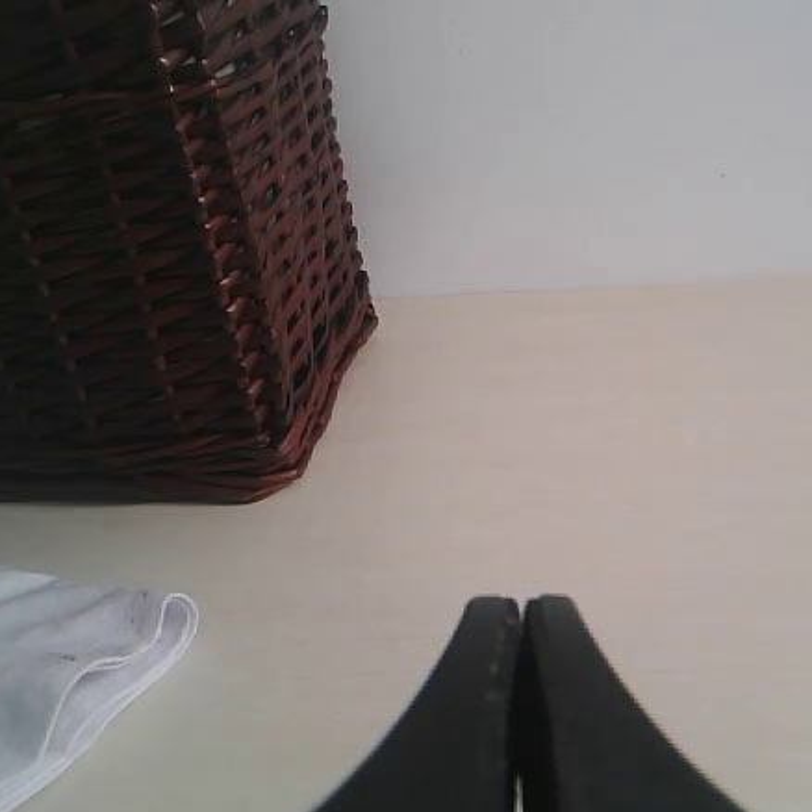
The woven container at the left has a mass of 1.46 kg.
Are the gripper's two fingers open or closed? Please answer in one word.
Closed
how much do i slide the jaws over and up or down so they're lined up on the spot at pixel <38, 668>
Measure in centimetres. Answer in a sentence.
For the TCP to aim directly at the spot at pixel <38, 668>, the required in-plane correction is 18.5 centimetres to the left and 15.1 centimetres down.
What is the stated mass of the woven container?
1.46 kg
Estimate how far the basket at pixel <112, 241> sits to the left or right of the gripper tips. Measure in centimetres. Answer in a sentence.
The horizontal offset in the image from the tool tip to the basket at pixel <112, 241> is 17.8 centimetres to the left.
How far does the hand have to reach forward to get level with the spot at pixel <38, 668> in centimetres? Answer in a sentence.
The forward offset of the spot at pixel <38, 668> from the gripper's fingertips along the gripper's axis is 20.5 centimetres.
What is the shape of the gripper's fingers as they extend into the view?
The fingers taper towards their tips, together forming a narrow wedge.
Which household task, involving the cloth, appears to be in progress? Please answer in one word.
Folding
